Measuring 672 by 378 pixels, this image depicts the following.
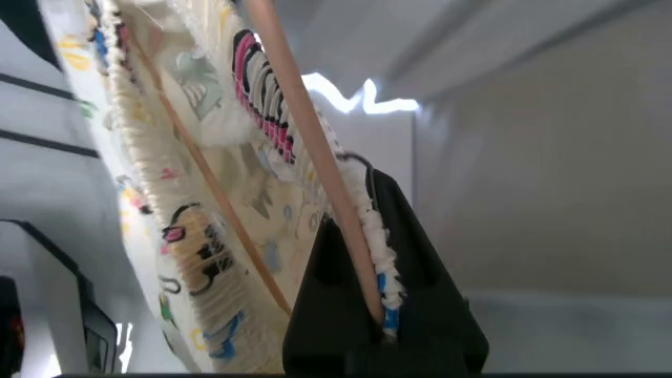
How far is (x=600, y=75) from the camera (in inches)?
37.64

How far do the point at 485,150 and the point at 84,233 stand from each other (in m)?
1.281

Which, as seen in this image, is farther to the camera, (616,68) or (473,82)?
(473,82)

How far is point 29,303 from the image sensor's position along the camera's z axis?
626 millimetres

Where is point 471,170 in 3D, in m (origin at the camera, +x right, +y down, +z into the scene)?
(0.504, -0.073, 1.233)

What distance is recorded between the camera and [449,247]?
1.238 metres

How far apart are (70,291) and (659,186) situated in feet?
4.361

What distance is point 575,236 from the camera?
36.16 inches

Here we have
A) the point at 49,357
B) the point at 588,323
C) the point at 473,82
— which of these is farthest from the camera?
the point at 473,82

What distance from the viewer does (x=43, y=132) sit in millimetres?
879

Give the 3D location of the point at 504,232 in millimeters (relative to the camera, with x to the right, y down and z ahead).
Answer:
(548, 134, 1083)

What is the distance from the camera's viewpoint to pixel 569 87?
1.017 metres

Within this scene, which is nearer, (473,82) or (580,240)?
(580,240)

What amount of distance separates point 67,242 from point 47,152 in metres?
0.239

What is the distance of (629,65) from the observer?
904 mm

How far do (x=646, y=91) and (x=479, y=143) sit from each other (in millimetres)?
468

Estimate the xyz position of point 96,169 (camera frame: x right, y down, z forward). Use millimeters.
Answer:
(-657, -58, 933)

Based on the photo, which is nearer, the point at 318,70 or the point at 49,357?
the point at 49,357

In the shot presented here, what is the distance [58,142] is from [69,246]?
0.278m

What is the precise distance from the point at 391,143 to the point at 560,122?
60.0cm

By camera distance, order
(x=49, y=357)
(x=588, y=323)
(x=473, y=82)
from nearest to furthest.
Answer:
(x=49, y=357) < (x=588, y=323) < (x=473, y=82)

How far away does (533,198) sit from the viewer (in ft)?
3.386

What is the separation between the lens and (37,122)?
2.866ft
